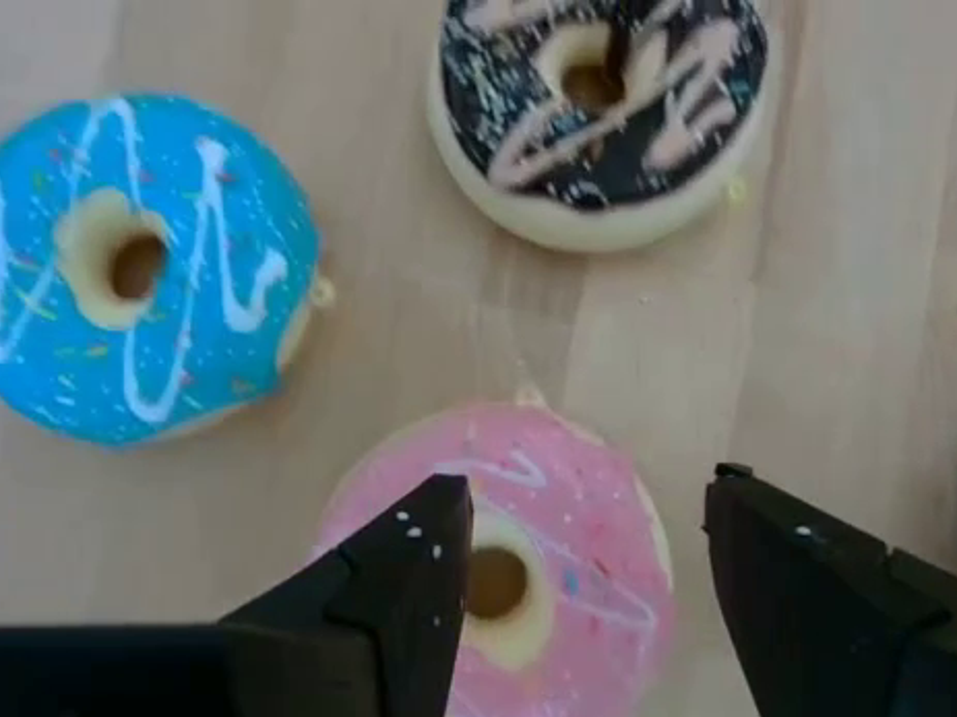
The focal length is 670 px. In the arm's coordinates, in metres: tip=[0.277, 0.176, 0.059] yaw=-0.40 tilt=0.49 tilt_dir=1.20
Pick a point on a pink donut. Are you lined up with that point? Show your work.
Pink donut: pixel (517, 569)
Spot straight below the gripper: (573, 480)
Offset right in the picture: about -0.013 m
Offset up in the picture: about -0.020 m
Picture right, in the arm's axes = (cos(yaw), sin(yaw)) = (cos(-0.40), sin(-0.40)) = (0.921, -0.389)
Picture up, in the arm's axes = (-sin(yaw), cos(yaw)) = (0.389, 0.921)
Move = offset right * picture right + offset up * picture up = -0.013 * (0.921, -0.389) + (-0.020) * (0.389, 0.921) = (-0.020, -0.013) m
New position = tip + move = (0.277, 0.176) + (-0.020, -0.013) = (0.257, 0.163) m
Distance to move = sqrt((-0.020)^2 + (-0.013)^2) = 0.024 m
Lined up (within 0.02 m)? 0.024 >= 0.02, so no
